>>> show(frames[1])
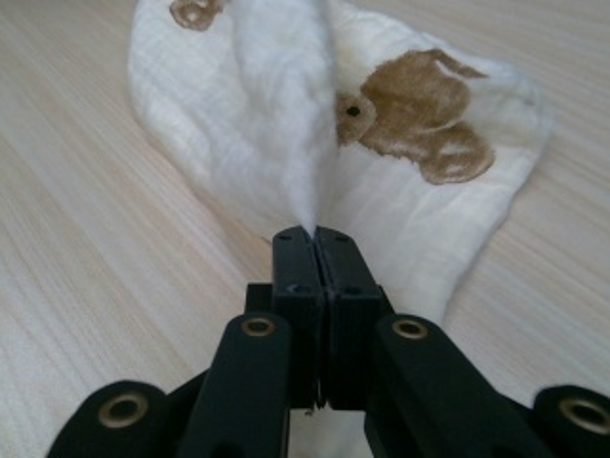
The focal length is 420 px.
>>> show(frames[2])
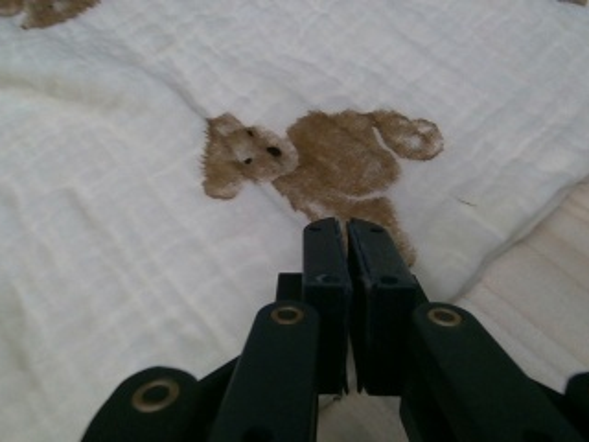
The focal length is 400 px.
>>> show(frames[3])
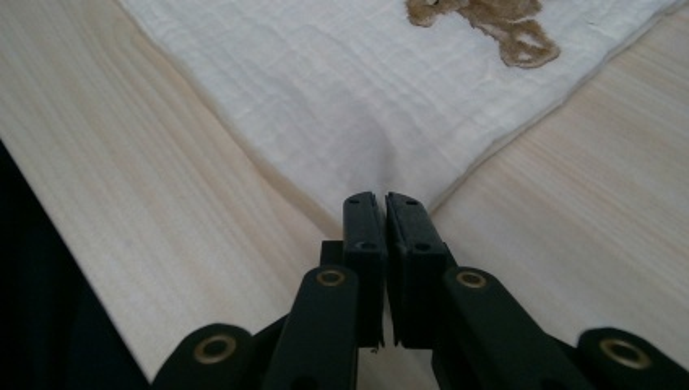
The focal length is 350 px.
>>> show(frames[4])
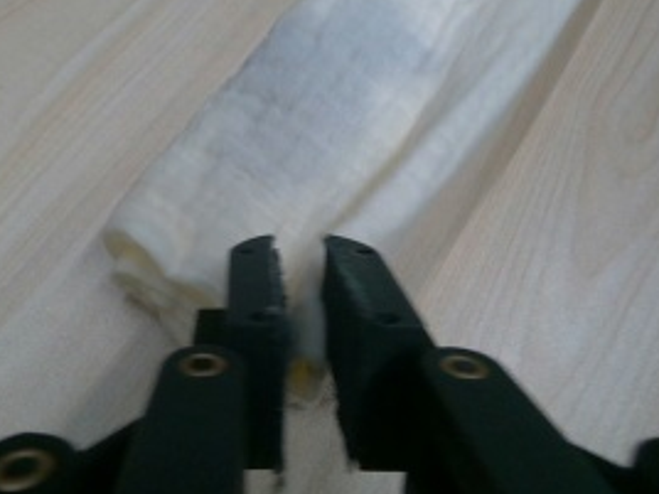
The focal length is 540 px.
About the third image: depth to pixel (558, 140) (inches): 5.3
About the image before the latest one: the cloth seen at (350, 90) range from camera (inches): 5.9
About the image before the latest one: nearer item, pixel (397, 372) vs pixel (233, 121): pixel (397, 372)
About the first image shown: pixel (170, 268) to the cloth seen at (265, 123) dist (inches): 2.4
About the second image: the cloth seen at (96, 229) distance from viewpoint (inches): 5.0
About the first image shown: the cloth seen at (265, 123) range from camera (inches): 5.3
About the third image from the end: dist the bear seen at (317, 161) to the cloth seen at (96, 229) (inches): 2.9
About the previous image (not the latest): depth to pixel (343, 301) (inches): 2.4
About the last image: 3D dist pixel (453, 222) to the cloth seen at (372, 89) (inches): 1.7
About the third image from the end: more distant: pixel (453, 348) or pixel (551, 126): pixel (551, 126)
